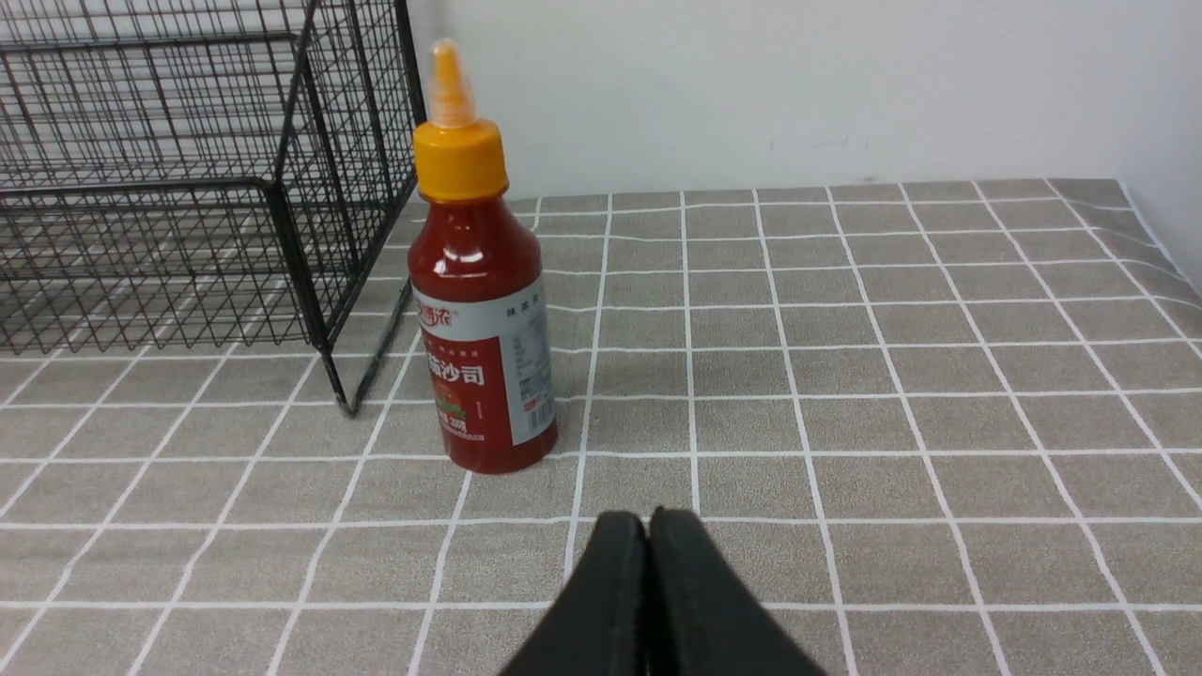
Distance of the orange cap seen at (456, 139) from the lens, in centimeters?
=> That's 29.5 centimeters.
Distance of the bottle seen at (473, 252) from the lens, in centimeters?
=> That's 31.2 centimeters.
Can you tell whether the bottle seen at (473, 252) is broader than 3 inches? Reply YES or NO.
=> NO
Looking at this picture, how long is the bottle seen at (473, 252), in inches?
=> It's 6.8 inches long.
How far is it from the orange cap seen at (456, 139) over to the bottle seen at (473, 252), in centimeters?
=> It's about 4.1 centimeters.
